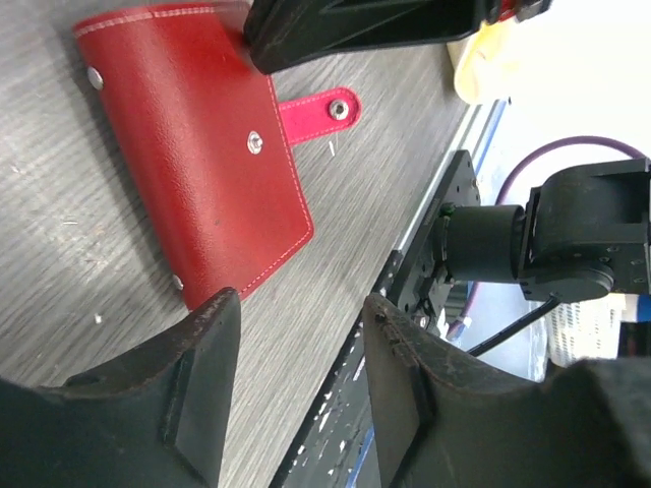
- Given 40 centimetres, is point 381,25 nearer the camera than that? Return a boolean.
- true
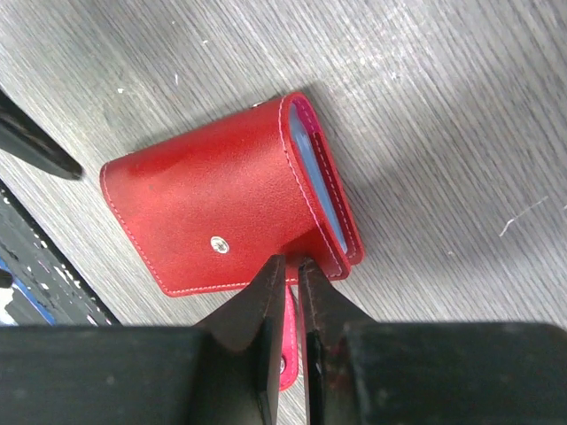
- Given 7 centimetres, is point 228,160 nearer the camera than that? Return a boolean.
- false
